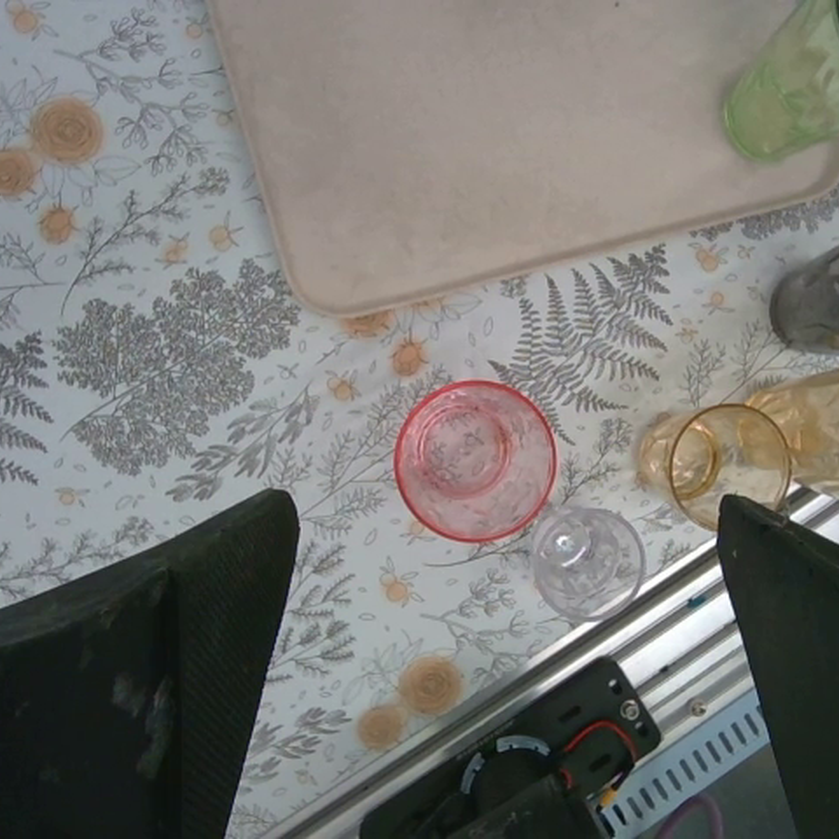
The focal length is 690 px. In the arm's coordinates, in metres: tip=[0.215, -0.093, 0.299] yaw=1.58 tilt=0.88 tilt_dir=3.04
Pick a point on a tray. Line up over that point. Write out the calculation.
Tray: at (444, 144)
Going straight down, the gripper lands at: (448, 449)
Gap right in the picture ≈ -0.002 m
Gap up in the picture ≈ 0.193 m
Picture right, in the arm's axes = (cos(yaw), sin(yaw)) = (cos(1.58), sin(1.58)) = (-0.009, 1.000)
Picture up, in the arm's axes = (-sin(yaw), cos(yaw)) = (-1.000, -0.009)
Move = gap right × picture right + gap up × picture up = -0.002 × (-0.009, 1.000) + 0.193 × (-1.000, -0.009) = (-0.193, -0.004) m
New position = tip + move = (0.215, -0.093) + (-0.193, -0.004) = (0.022, -0.097) m
Distance to move = √((-0.193)² + (-0.004)²) = 0.193 m
Already lined up (within 0.02 m)? 0.193 ≥ 0.02, so no
